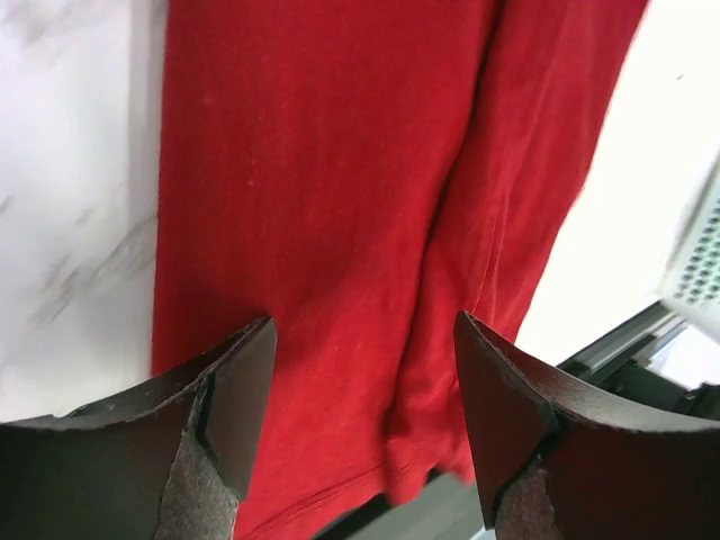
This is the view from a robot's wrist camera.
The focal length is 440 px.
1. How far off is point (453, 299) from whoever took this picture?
19.7 cm.
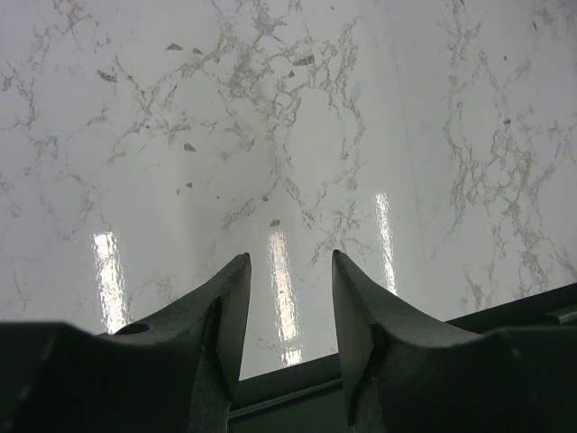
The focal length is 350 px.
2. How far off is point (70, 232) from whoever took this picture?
28.3 cm.
